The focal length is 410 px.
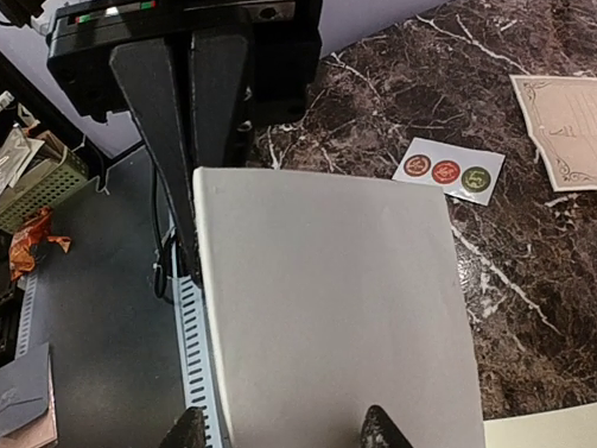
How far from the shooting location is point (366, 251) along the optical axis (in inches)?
4.56

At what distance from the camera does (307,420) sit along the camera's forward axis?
0.092m

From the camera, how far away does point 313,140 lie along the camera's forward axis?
539 millimetres

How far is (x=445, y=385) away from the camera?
11.7 cm

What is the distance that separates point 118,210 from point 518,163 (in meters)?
0.596

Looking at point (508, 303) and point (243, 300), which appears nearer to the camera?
point (243, 300)

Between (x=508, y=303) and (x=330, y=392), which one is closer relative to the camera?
(x=330, y=392)

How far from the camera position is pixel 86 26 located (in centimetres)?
11.4

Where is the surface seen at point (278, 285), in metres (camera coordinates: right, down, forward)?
(-0.005, 0.015, 0.099)

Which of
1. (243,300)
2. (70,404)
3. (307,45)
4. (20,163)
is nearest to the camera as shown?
(243,300)

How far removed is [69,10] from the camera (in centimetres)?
11.6

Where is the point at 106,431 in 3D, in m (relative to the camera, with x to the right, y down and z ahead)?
(-0.234, 0.257, 0.417)

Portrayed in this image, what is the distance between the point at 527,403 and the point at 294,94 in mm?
298

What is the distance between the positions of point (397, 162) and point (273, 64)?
33.3 cm

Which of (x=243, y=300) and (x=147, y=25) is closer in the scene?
(x=243, y=300)

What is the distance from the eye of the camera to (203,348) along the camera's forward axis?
42.9 cm

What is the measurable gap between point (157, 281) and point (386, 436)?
0.473 meters

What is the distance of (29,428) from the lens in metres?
0.462

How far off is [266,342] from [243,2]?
111mm

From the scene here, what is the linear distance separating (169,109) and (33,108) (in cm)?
67.4

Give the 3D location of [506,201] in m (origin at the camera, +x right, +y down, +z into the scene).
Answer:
(0.212, -0.022, 0.379)

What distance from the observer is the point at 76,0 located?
358mm

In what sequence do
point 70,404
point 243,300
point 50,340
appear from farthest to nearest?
point 50,340, point 70,404, point 243,300
